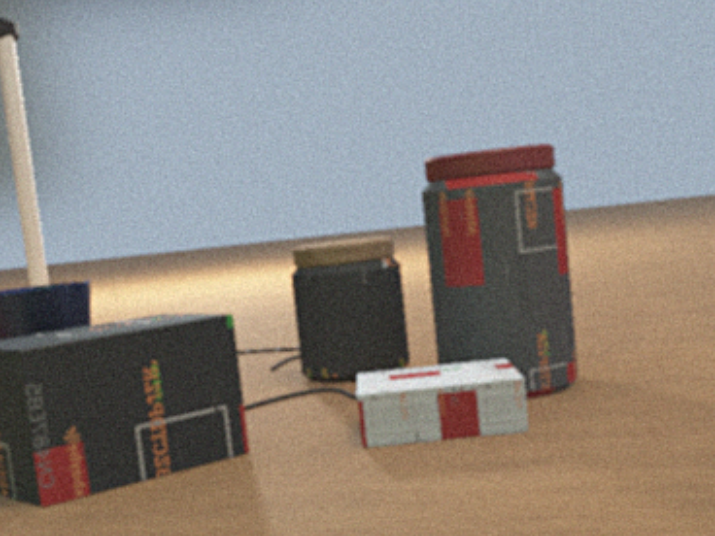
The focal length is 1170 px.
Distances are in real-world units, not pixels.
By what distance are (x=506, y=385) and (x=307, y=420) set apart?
0.15 m

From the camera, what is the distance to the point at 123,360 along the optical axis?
0.57m

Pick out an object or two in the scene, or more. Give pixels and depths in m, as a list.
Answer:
- box (442, 402): 0.599 m
- jar (502, 263): 0.683 m

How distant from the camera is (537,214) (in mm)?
687

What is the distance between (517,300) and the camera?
685mm

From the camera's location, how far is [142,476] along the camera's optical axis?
57.3cm

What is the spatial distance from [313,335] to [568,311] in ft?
0.67

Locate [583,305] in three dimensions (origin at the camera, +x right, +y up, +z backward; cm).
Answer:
(22.5, -3.9, -118.1)

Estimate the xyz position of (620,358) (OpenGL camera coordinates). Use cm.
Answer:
(18.2, -6.3, -81.6)

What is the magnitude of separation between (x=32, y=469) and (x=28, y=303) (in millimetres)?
146

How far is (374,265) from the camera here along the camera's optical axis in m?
0.83

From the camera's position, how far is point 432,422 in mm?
600

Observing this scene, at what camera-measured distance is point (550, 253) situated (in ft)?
2.27

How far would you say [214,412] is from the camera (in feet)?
1.98
